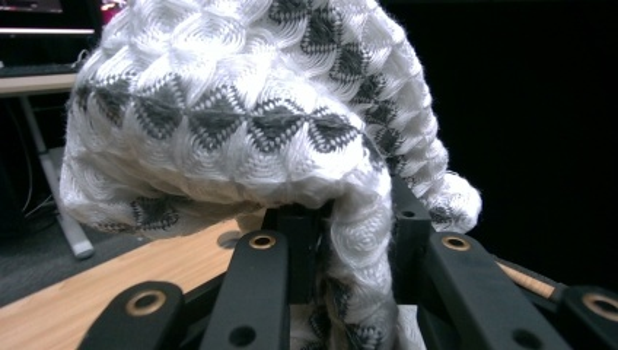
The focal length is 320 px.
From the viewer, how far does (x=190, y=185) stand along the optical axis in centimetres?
6.6

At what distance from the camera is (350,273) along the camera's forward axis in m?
0.072

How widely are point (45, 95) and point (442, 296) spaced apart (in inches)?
71.58

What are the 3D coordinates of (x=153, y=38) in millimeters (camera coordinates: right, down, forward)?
(-32, -28, 65)

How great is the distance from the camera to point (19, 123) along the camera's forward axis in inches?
52.61

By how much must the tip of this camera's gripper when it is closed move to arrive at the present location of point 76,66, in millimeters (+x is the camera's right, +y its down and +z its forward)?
(-975, -461, 1188)

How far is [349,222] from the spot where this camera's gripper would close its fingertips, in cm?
4.3

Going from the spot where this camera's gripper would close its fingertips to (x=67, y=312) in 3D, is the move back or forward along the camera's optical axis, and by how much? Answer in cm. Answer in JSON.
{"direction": "forward", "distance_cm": 26.5}

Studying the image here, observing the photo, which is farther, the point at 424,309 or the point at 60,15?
the point at 60,15

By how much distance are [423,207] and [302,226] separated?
31 mm

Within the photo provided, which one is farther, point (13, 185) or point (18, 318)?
point (13, 185)

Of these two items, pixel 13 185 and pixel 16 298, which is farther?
pixel 13 185

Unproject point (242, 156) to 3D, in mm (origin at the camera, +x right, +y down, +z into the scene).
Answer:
(-13, -4, 63)

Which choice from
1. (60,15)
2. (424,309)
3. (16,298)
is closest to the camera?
(424,309)

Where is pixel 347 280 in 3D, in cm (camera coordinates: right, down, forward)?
(0.9, 2.4, 7.3)

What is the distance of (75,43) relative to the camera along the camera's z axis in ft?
4.496

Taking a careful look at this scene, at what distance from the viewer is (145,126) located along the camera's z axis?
0.062 m

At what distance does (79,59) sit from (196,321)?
1724mm

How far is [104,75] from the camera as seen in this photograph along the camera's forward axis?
0.061 meters

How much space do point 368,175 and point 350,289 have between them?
0.028 meters

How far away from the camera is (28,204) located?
1.518m

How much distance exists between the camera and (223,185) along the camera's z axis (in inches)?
2.58

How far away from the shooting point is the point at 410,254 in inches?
3.05

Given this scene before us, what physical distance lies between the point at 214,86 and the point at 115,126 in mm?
21

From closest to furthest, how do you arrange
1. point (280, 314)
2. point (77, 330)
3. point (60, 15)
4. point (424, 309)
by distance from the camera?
point (280, 314) → point (424, 309) → point (77, 330) → point (60, 15)

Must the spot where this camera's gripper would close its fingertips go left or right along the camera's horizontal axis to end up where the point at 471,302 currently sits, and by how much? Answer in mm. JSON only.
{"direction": "right", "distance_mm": 18}

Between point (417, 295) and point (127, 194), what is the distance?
0.247 feet
